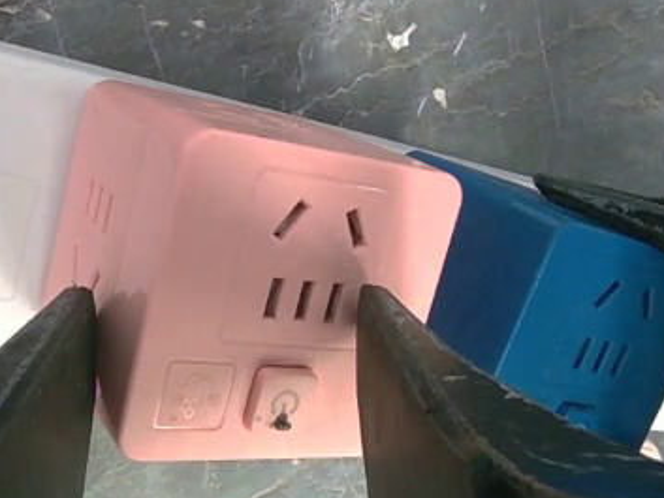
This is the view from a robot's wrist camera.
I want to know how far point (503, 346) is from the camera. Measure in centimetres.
17.7 centimetres
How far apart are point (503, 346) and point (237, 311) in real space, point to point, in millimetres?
65 millimetres
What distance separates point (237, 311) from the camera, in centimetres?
13.9 centimetres
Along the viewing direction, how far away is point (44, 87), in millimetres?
167 millimetres
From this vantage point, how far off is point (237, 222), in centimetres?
13.4 centimetres
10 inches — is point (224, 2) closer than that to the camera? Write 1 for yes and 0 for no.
1
